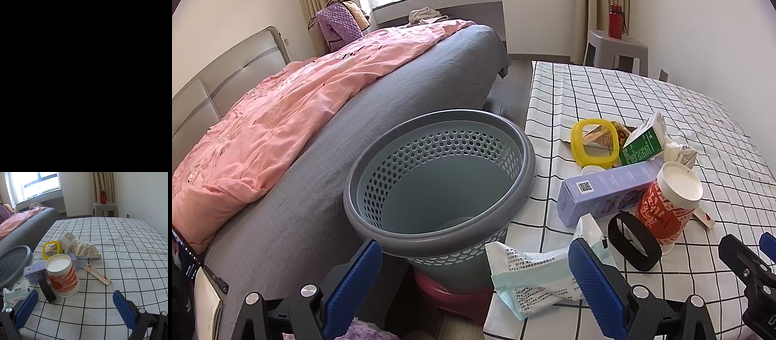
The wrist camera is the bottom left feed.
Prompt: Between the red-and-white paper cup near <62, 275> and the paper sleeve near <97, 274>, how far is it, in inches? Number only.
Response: 4.0

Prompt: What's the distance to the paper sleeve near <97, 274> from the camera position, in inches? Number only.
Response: 9.2

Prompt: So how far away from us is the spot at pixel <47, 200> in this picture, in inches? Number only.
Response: 78.3

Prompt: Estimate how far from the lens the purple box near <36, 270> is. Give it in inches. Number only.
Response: 8.4

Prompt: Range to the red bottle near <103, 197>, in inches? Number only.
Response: 37.8

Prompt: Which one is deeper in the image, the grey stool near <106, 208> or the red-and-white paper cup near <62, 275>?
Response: grey stool

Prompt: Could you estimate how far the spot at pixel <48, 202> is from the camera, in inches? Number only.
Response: 80.3

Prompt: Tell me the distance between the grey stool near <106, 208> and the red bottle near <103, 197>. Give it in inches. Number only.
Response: 6.5

